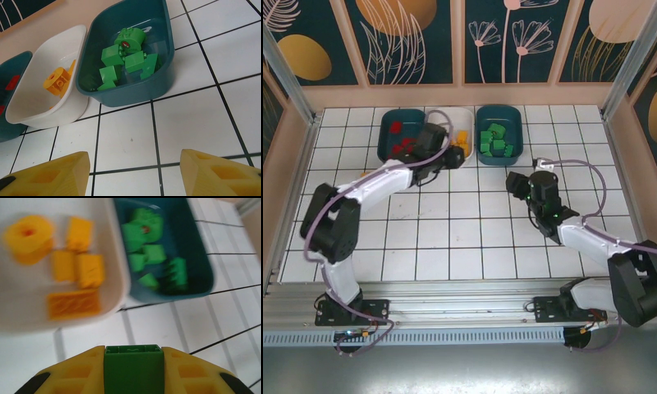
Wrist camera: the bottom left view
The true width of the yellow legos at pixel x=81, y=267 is 36mm.
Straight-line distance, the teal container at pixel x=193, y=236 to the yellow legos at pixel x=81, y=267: 219mm.
